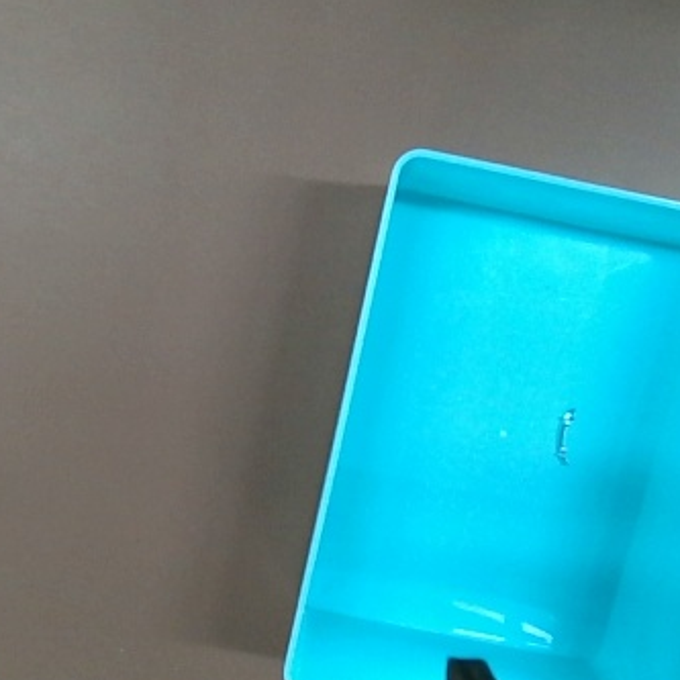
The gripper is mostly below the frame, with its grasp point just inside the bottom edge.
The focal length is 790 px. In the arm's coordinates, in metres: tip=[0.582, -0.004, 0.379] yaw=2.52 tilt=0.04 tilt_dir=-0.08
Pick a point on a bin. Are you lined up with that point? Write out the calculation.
Bin: at (513, 509)
Where the gripper would land: (268, 398)
Gap right in the image: about 0.171 m
Gap up in the image: about -0.081 m
Image right, in the arm's axes = (cos(yaw), sin(yaw)) = (cos(2.52), sin(2.52)) = (-0.813, 0.582)
Image up, in the arm's axes = (-sin(yaw), cos(yaw)) = (-0.582, -0.813)
Move = gap right * image right + gap up * image up = 0.171 * (-0.813, 0.582) + (-0.081) * (-0.582, -0.813) = (-0.092, 0.165) m
New position = tip + move = (0.582, -0.004) + (-0.092, 0.165) = (0.490, 0.161) m
Length of the move = sqrt((-0.092)^2 + 0.165^2) = 0.189 m
Lined up (within 0.02 m)? 0.189 >= 0.02, so no
